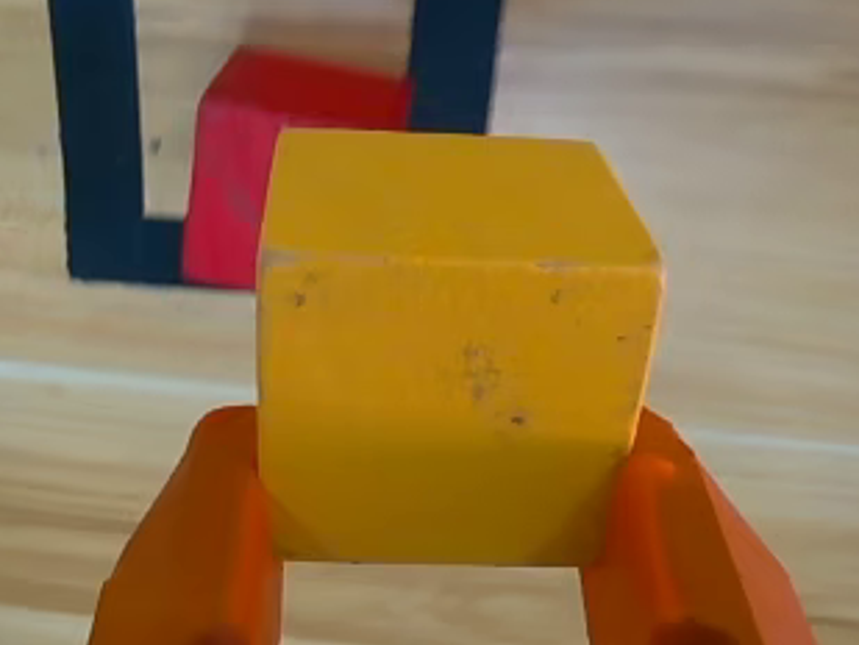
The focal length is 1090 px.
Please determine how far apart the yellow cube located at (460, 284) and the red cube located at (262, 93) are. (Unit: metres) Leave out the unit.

0.120

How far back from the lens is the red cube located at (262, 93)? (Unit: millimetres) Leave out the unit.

221

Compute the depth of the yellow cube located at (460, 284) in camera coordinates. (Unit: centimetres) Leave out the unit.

11.5

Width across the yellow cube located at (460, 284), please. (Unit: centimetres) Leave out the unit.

4.3

